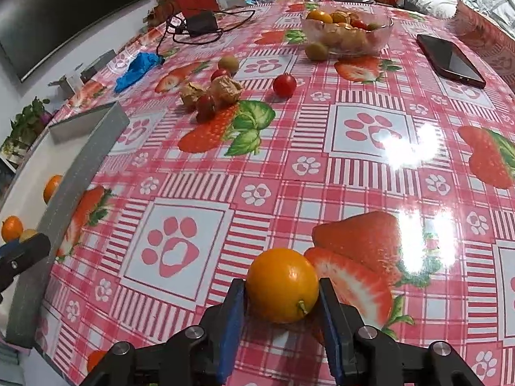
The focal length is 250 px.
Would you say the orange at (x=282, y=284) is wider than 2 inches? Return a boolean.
False
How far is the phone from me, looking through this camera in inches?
9.0 inches.
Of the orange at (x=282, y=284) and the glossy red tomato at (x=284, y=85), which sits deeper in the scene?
The glossy red tomato.
